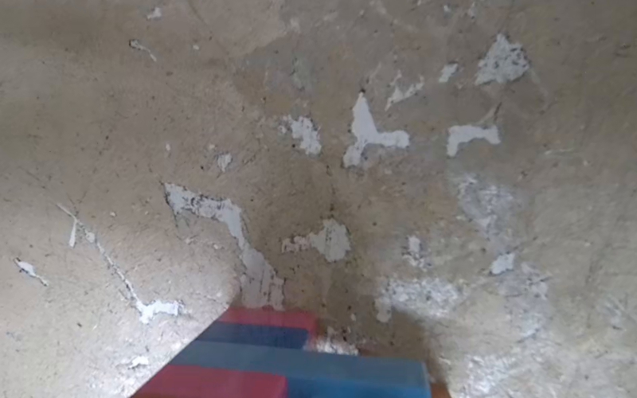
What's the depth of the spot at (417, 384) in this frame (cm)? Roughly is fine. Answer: 13 cm
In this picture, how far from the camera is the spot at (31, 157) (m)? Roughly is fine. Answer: 0.19 m
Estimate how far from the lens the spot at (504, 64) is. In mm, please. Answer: 182 mm
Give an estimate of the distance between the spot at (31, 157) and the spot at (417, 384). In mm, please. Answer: 153 mm
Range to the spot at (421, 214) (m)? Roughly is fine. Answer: 0.18 m
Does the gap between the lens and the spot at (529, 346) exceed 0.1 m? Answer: Yes
